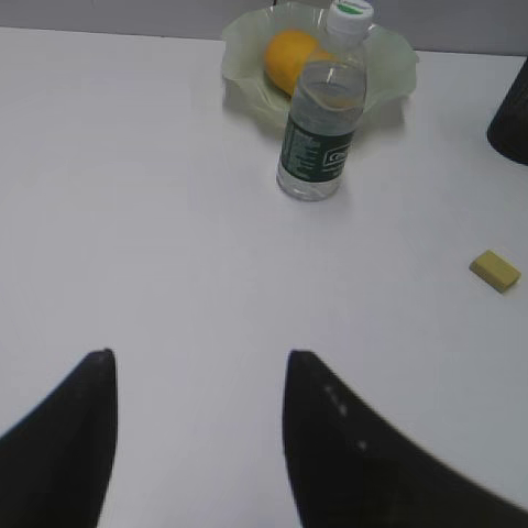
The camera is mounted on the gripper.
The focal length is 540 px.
* **the yellow eraser depth along approach from the fingertips:** 31.0 cm
* **the bottle cap located at x=349, y=19 lateral position vs fingertips:** right 11.0 cm
* **distance from camera to the bottle cap located at x=349, y=19:** 38.6 cm
* **the bottle cap located at x=349, y=19 vertical alignment error from the gripper's centerline, hand camera:** up 8.4 cm
* **the yellow eraser offset from gripper (L/R):** right 24.2 cm
